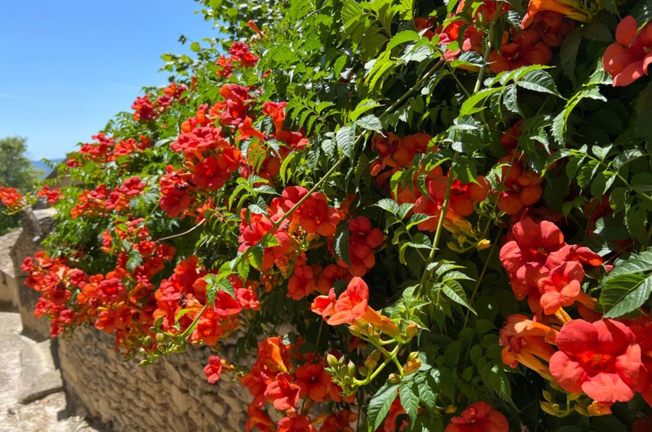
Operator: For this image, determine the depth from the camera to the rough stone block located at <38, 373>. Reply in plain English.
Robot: Looking through the camera, the rough stone block located at <38, 373> is about 3.48 m away.
